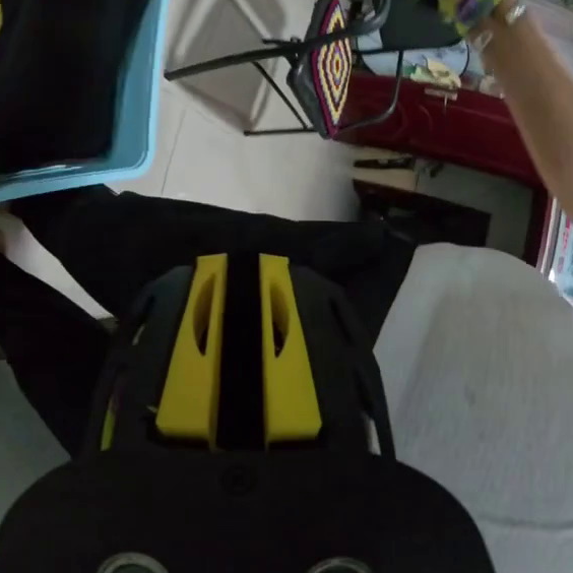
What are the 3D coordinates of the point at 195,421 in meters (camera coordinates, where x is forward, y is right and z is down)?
(0.064, -0.021, 0.033)

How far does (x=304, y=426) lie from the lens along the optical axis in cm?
6.6

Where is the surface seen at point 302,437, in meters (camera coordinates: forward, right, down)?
(0.066, 0.005, 0.037)

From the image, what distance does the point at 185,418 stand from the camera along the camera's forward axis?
0.06 m

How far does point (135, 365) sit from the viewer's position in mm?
71

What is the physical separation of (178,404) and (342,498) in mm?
44

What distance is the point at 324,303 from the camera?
10.0cm

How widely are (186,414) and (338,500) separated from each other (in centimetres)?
4.0

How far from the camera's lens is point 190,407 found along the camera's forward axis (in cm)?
6.6

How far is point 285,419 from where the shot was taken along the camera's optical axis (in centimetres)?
6.7

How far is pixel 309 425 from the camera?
66 millimetres

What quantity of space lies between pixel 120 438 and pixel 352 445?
0.06 meters

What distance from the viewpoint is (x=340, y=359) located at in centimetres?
8.2

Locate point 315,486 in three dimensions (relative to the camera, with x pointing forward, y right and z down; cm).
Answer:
(5.0, 0.7, 4.0)

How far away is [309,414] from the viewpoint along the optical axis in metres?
0.07

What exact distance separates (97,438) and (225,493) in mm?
35
